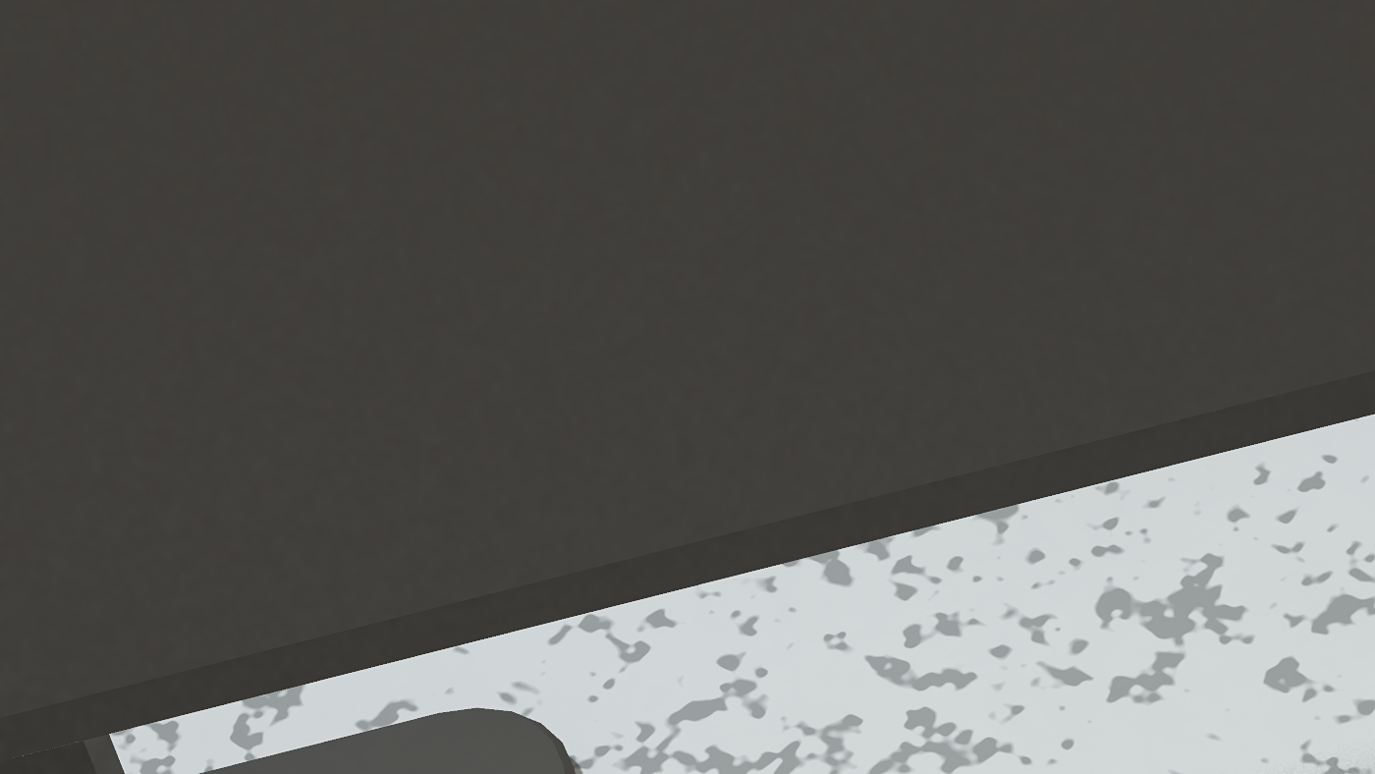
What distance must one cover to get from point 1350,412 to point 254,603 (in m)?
0.20

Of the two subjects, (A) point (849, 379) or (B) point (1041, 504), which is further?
(B) point (1041, 504)

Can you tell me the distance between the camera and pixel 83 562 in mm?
779

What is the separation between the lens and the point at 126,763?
959mm

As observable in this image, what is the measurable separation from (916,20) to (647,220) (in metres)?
0.06

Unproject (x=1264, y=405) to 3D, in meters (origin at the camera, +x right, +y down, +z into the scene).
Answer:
(0.105, 0.003, 0.802)

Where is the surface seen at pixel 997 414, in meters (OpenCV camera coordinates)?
(0.055, 0.005, 0.792)

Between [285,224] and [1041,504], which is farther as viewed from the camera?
[1041,504]

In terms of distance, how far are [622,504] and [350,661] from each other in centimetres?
5.9

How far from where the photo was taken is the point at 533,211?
2.445 feet

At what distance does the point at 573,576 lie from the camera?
31.53 inches

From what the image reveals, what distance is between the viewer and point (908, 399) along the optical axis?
0.79m

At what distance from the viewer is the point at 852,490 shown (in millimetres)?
798

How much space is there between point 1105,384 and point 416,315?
0.416 feet

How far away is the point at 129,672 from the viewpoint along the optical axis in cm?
79.7

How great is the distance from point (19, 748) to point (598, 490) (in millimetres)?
117

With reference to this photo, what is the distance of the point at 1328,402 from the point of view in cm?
80.4

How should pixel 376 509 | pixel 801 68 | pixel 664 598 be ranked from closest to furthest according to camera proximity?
1. pixel 801 68
2. pixel 376 509
3. pixel 664 598

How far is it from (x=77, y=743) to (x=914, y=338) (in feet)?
0.58

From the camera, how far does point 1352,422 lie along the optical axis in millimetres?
967

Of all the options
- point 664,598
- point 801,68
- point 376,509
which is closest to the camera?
point 801,68

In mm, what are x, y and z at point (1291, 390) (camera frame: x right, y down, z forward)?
(109, 1, 800)

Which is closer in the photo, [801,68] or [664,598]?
[801,68]
